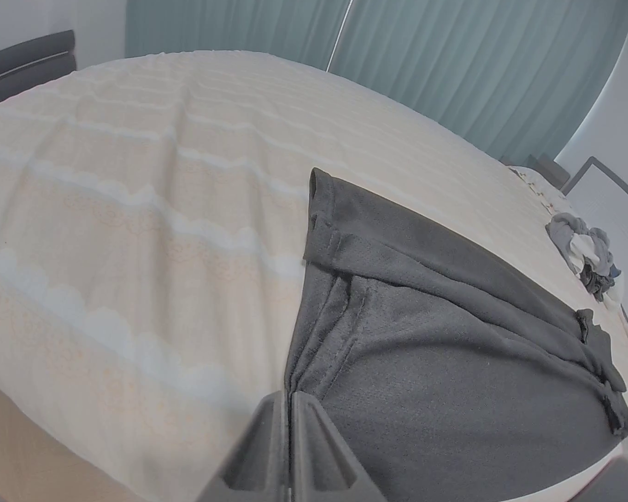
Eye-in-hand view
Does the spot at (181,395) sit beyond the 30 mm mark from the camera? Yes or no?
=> Yes.
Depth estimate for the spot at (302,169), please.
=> 21.2 cm.
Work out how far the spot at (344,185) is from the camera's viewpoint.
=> 17.7 cm.
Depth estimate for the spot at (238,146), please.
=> 19.9 cm.
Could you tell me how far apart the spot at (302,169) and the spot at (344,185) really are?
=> 5.4 cm.
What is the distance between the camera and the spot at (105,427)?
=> 5.4 cm.
